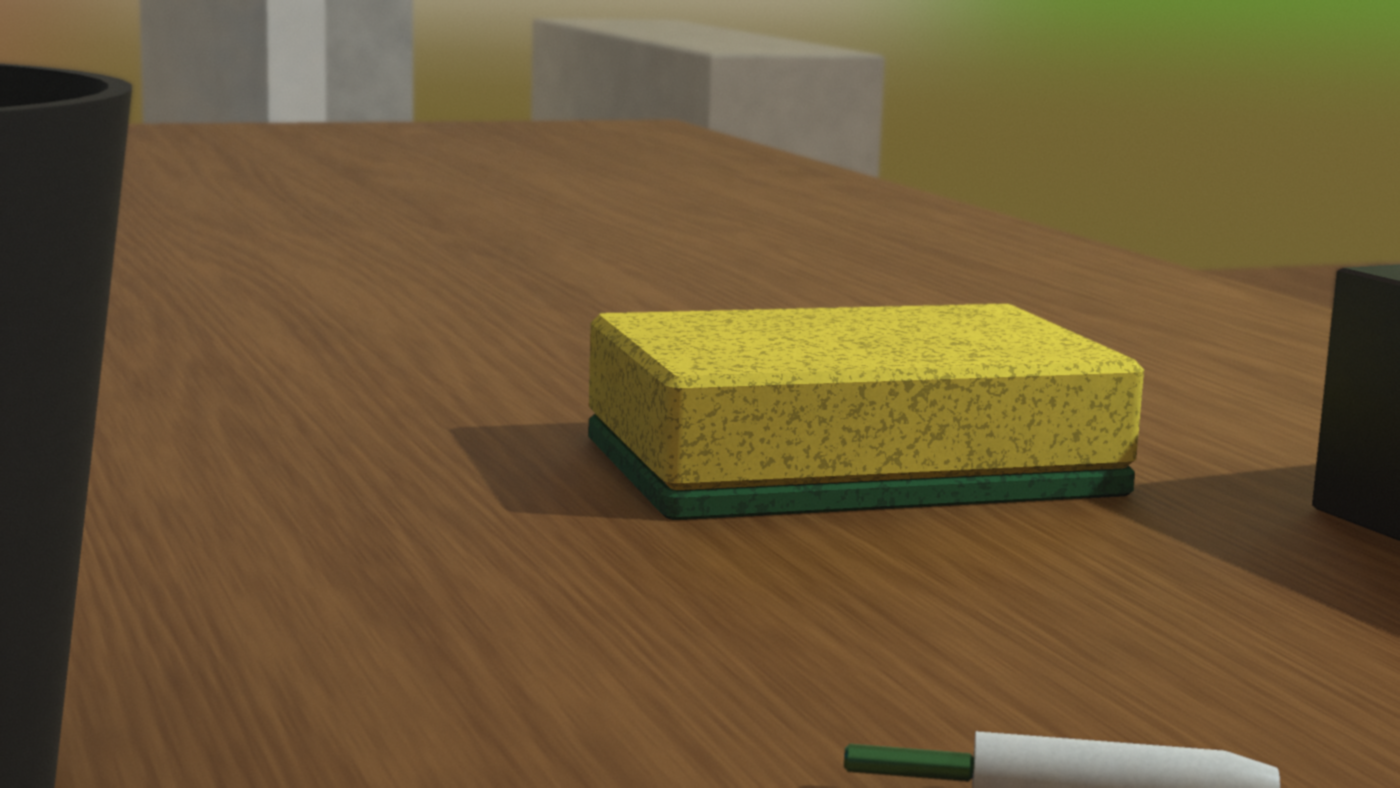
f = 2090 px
How far is the surface at (x=1213, y=740) from where the picture was taken in millimeters? Just the number. 316
The sponge @ (x=859, y=409) is how far from the camera in millimeters? Just the number. 424
Need depth of the surface at (x=215, y=497) from the camera. Answer in millimeters. Just the number. 424
